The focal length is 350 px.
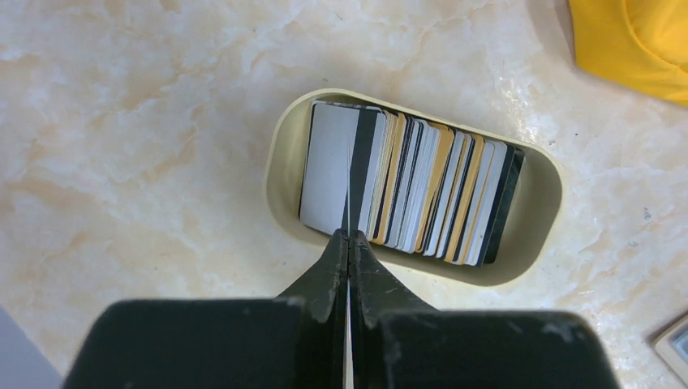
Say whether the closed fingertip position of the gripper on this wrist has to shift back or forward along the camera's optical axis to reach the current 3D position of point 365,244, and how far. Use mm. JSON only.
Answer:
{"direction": "back", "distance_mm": 25}

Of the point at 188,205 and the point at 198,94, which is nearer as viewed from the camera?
the point at 198,94

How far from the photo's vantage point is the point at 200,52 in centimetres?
23.4

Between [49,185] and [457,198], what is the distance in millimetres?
293

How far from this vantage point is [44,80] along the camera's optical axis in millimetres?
238

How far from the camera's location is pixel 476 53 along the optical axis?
0.234 metres

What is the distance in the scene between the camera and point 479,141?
0.213 meters

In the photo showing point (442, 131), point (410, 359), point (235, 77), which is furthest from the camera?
point (235, 77)

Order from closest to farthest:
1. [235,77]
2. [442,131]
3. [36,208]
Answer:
[442,131] → [235,77] → [36,208]

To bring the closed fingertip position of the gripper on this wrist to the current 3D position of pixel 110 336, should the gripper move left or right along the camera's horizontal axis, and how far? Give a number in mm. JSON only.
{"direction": "left", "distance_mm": 22}

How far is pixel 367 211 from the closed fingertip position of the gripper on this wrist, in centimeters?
7.6

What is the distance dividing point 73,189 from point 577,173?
37.3 cm

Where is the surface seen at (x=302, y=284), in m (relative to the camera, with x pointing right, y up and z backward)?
(-0.012, -0.023, -0.089)

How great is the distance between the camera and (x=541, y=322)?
1.27 inches

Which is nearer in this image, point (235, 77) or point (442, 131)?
point (442, 131)

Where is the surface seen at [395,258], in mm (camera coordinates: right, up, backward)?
(31, -42, -234)

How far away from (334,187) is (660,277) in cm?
27.4

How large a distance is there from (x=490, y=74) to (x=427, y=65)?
0.044 metres

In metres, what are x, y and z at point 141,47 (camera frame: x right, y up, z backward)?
(-0.139, 0.099, -0.232)

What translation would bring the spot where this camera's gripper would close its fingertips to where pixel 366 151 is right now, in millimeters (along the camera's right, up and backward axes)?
(10, 45, -65)

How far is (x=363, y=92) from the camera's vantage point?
0.789 ft

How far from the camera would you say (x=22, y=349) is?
29.5 cm

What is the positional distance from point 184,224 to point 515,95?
0.848 feet

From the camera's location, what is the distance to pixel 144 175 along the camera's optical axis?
25.5 cm

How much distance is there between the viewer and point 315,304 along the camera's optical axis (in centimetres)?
7.4

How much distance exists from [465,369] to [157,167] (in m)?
0.272
